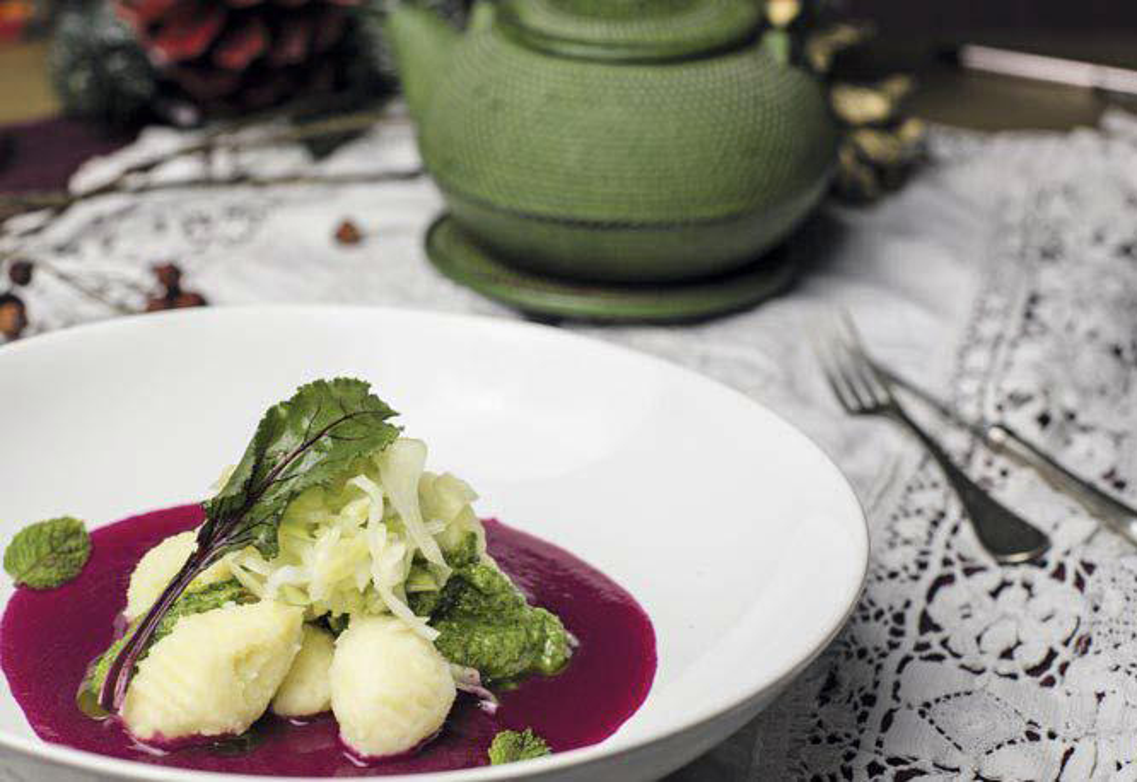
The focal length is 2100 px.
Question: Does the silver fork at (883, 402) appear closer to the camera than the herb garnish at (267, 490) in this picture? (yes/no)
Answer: no

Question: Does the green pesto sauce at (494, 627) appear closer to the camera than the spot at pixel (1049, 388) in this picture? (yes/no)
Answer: yes

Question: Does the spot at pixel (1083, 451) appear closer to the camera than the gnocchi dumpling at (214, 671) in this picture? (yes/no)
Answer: no

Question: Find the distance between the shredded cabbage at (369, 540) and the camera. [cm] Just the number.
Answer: 53.4

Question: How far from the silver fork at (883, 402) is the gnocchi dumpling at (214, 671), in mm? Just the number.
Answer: 340

